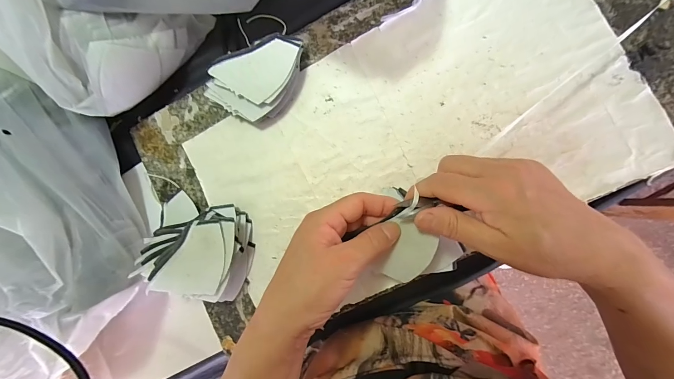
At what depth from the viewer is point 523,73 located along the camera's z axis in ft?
0.985

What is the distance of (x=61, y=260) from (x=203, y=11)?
0.293 metres

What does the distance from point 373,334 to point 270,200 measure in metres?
0.205

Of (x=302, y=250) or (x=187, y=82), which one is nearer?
(x=302, y=250)

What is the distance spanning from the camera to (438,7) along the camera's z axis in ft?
1.027

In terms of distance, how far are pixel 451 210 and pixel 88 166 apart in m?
0.381

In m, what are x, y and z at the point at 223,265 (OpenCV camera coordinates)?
(-0.113, 0.076, 0.300)

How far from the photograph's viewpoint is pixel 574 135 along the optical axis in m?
0.292

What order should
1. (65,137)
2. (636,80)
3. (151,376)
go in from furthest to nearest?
(151,376) → (65,137) → (636,80)

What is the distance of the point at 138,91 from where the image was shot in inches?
13.07

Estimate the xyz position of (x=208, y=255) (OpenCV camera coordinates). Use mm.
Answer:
(-128, 66, 300)

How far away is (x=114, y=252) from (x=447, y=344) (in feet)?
1.238

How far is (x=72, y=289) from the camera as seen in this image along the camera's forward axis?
0.927 feet

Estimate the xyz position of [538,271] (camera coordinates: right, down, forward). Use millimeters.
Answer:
(139, 57, 208)

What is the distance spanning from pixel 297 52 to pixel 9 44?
0.254 metres

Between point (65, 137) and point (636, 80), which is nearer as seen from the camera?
point (636, 80)

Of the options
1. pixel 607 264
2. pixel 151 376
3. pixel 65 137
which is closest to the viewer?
pixel 607 264

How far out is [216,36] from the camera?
0.374 meters

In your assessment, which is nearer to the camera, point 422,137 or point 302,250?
point 302,250

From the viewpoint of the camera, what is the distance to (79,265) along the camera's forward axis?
0.958 ft

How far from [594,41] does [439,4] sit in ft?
0.500

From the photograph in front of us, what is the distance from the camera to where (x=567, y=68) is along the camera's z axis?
292mm

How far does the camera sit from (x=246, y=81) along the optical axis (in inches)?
12.19
